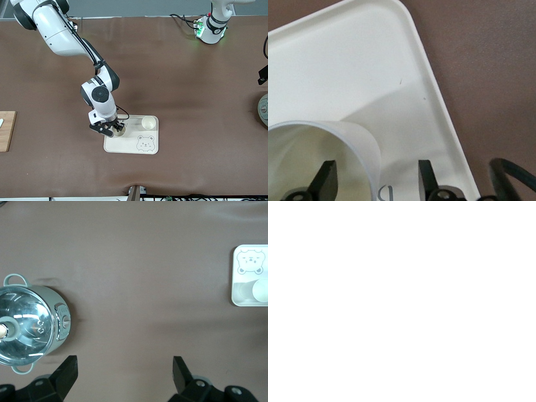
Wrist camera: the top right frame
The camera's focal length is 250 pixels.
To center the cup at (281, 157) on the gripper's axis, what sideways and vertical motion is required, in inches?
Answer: Left by 2.5 inches, up by 0.3 inches
